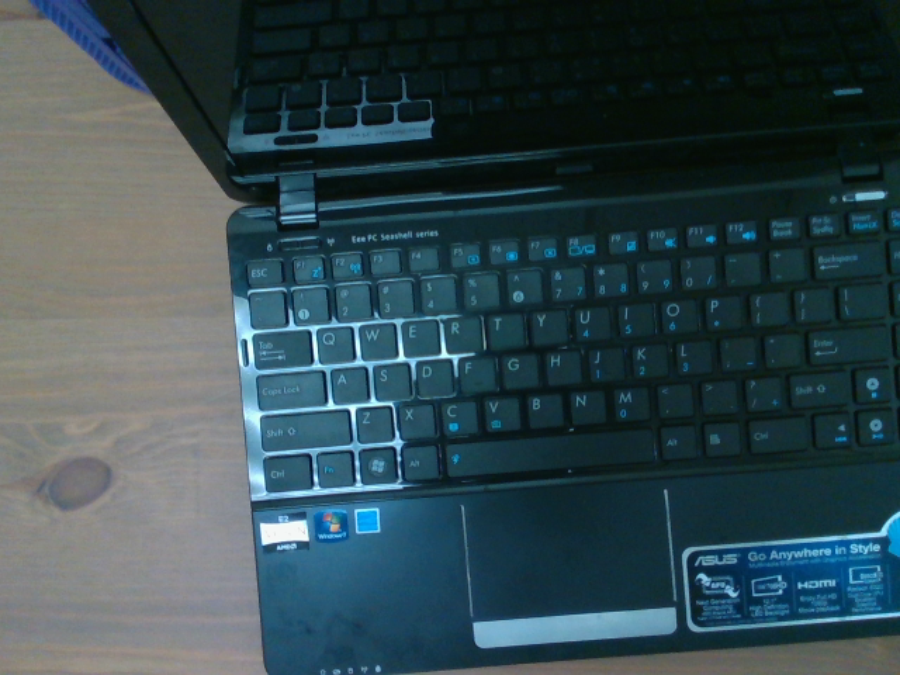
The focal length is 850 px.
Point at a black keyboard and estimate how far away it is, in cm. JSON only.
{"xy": [563, 366], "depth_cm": 32.7}
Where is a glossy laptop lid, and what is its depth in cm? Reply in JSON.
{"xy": [533, 69], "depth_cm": 32.8}
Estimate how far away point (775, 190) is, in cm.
32.9
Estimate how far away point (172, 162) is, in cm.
37.7
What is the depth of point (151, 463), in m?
0.370
